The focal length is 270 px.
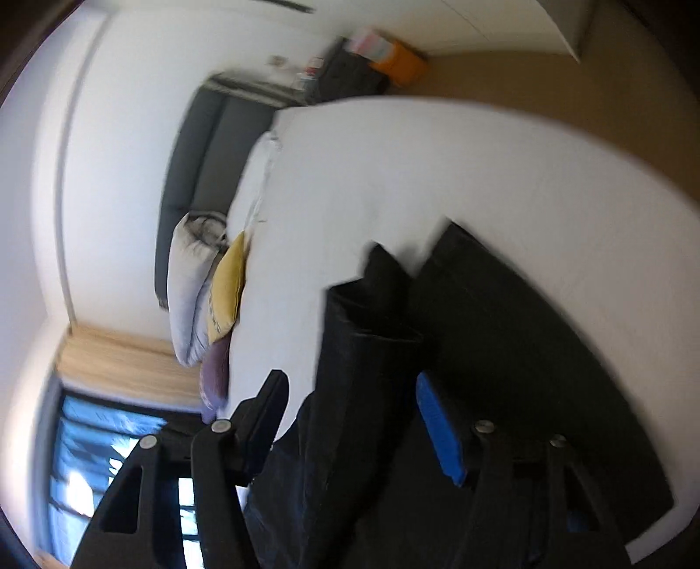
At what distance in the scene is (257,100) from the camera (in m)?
1.390

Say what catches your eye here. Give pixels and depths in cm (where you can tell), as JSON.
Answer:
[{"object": "leg", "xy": [502, 332]}, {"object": "grey headboard", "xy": [197, 166], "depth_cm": 153.2}]

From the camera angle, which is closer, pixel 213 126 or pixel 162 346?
pixel 213 126

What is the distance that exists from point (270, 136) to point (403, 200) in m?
1.603

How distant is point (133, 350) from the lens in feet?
6.991

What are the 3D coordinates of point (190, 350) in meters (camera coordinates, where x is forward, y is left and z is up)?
(1.635, 1.115, -0.330)

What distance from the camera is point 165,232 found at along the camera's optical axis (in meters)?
1.732

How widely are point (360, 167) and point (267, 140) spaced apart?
150.4cm

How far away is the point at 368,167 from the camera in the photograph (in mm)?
280

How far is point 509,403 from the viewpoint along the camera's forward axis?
0.375 feet

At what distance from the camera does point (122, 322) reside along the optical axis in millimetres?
2144

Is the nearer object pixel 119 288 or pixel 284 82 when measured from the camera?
pixel 284 82

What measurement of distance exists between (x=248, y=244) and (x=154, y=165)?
1.445 metres

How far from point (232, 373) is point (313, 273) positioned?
0.775 metres

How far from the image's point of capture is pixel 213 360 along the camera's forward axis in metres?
1.037

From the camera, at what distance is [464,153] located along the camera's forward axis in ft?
0.506

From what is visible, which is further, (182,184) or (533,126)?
(182,184)

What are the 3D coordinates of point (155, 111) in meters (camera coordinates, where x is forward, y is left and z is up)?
(1.262, 1.501, 1.499)
